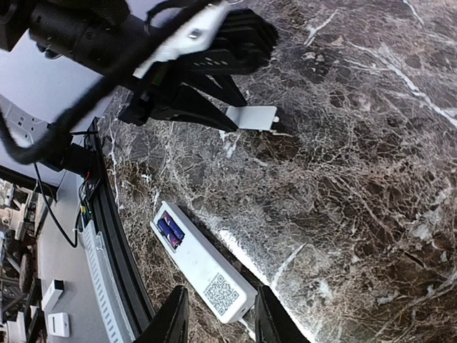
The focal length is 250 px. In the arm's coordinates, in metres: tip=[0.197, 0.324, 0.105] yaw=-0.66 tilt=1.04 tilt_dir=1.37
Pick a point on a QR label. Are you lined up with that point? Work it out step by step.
QR label: pixel (219, 293)
Going straight down, the gripper lands at: (302, 285)
Offset right in the image ≈ -0.062 m
Offset up in the image ≈ -0.003 m
Image right, in the arm's axes = (cos(yaw), sin(yaw)) = (cos(-0.66), sin(-0.66)) = (0.790, -0.613)
Image up, in the arm's axes = (-sin(yaw), cos(yaw)) = (0.613, 0.790)
Move = offset right × image right + offset up × image up = -0.062 × (0.790, -0.613) + (-0.003) × (0.613, 0.790) = (-0.051, 0.036) m
Target = tip + move = (0.197, 0.324) + (-0.051, 0.036) = (0.146, 0.360) m
Distance to move = √((-0.051)² + 0.036²) = 0.062 m
Lined up (within 0.02 m)? 0.062 ≥ 0.02, so no
